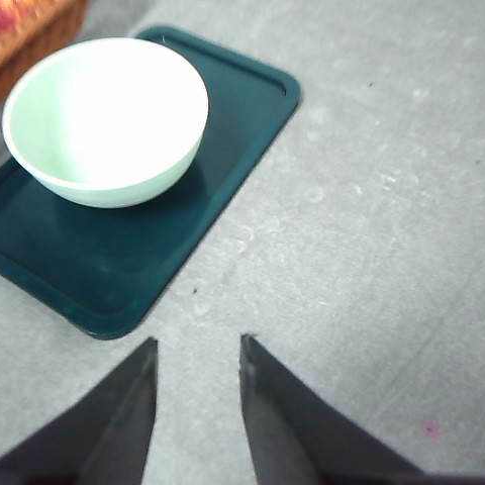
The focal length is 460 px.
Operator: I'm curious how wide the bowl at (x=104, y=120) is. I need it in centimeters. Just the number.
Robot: 13.3
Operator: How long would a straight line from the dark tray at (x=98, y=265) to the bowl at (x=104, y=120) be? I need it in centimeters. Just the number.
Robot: 11.9
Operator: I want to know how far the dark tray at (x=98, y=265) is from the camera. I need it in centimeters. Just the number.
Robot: 31.1
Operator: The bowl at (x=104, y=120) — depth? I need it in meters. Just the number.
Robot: 0.356
